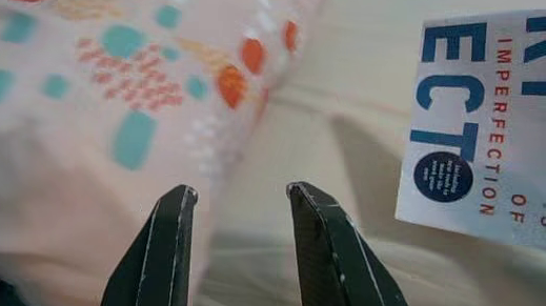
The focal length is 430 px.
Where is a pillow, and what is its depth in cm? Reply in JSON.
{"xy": [53, 76], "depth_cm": 27.6}
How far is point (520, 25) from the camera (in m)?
0.261
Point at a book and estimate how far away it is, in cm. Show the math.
Pixel: (483, 127)
Opposite edges: (470, 16), (470, 235)
Size in the image = 235 - 16 = 219 px
Real size ≈ 14.3 cm
Depth = focal length · real size / size in the image = 430 · 14.3 / 219 = 28.1 cm
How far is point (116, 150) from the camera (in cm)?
26.2
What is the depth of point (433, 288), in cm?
31.6
